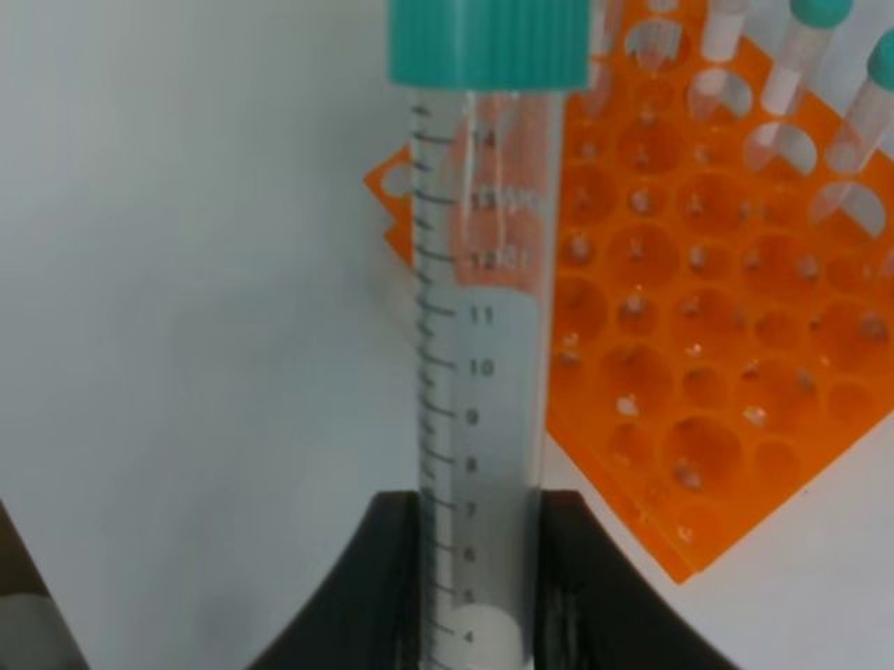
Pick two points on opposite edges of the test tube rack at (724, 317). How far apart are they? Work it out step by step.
Actual size ≈ 21.3 cm
Opposite edges: (712, 560), (741, 43)
Size in the image = √((741 − 712)² + (560 − 43)²) = 518 px
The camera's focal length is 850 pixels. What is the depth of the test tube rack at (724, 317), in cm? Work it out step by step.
Depth = focal length × actual size ÷ size in the image = 850 × 21.3 ÷ 518 = 35.0 cm
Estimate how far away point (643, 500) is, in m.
0.309
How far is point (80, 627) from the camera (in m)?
0.358
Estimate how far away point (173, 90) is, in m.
0.445
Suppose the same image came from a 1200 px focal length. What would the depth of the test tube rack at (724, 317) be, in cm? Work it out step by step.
Depth = focal length × actual size ÷ size in the image = 1200 × 21.3 ÷ 518 = 49.3 cm
